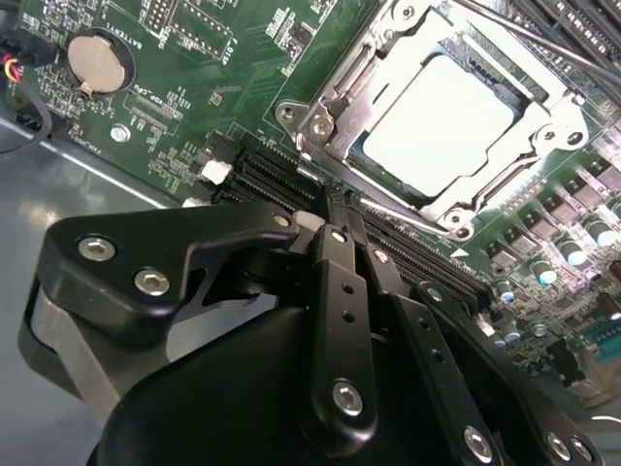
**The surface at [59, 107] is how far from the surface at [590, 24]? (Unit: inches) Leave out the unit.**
7.5

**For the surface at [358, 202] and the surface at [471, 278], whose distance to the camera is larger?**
surface at [471, 278]

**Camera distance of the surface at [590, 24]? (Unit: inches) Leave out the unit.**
4.8

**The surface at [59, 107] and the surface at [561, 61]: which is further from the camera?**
surface at [59, 107]

